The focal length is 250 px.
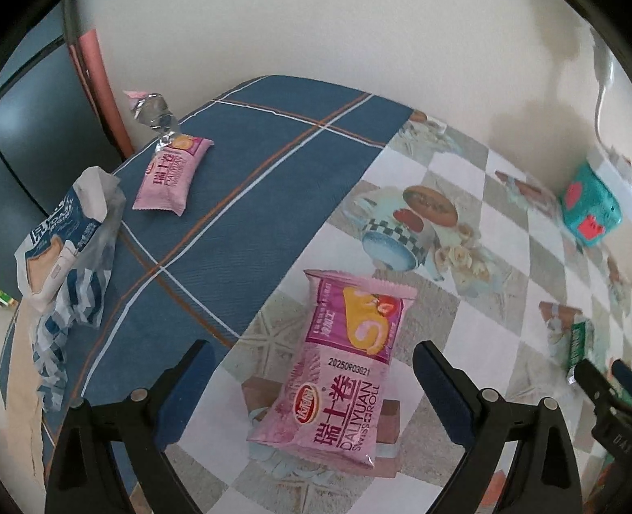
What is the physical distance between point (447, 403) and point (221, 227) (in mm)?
182

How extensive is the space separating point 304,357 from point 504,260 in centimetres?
18.9

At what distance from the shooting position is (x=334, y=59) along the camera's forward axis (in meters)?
0.304

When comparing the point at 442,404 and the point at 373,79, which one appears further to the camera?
the point at 373,79

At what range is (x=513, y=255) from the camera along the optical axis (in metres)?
0.178

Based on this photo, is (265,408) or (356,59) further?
(356,59)

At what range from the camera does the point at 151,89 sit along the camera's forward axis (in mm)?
549

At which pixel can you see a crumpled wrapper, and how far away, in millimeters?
(151, 109), 151 millimeters

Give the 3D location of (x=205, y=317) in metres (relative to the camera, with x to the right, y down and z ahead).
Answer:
(-0.071, 0.038, 0.146)

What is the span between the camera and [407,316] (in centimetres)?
15.0

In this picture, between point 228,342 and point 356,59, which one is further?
point 356,59

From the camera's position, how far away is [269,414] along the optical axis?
0.323 ft

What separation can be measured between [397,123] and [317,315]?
273mm

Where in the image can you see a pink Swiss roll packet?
(338, 372)

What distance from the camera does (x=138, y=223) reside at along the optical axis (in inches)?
7.37

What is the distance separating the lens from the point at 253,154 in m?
0.232

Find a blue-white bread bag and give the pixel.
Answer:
(66,258)

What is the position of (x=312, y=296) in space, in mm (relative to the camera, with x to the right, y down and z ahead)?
(-2, 20, 126)

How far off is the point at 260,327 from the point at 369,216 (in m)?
0.115

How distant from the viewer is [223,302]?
15.2 centimetres
